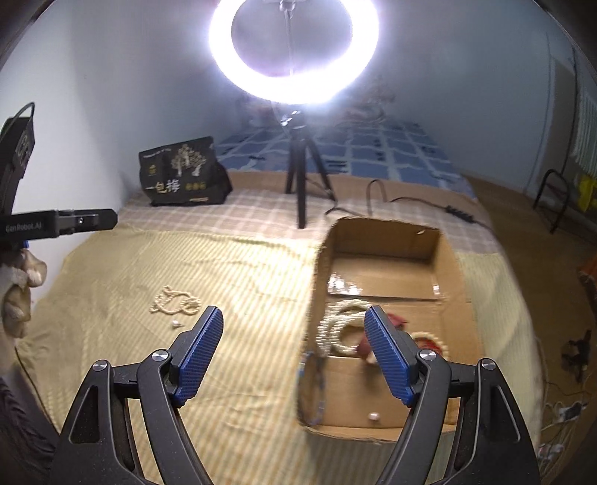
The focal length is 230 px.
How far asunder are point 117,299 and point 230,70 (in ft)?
1.41

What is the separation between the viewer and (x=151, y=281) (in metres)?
0.33

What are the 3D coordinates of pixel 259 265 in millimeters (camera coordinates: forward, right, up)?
(343, -51, -26)

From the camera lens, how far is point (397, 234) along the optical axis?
0.30 metres

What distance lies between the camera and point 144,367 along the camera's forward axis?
61 mm

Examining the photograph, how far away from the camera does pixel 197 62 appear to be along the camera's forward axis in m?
0.66

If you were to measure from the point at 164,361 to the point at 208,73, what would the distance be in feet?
3.65

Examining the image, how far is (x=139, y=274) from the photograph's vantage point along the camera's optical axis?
34.0cm

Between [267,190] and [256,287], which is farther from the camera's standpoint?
[267,190]

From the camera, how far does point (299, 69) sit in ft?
0.91

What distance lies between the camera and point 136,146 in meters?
0.55

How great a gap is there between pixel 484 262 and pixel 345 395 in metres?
0.32

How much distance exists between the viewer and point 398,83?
1.09 metres

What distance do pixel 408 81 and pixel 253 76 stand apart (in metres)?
1.37

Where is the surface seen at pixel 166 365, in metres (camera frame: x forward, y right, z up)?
(0.066, -0.046, -0.042)

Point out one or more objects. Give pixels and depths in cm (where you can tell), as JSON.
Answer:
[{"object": "single pearl", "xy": [372, 416], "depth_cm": 16.8}, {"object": "necklace", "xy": [175, 302]}, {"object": "cardboard box", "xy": [380, 238], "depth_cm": 31.4}, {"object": "pearl strand", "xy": [339, 328]}, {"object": "red watch", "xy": [397, 321]}, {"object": "bead bracelet", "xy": [431, 338]}]

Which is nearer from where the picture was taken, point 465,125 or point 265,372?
point 265,372

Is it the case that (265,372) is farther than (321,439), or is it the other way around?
(265,372)
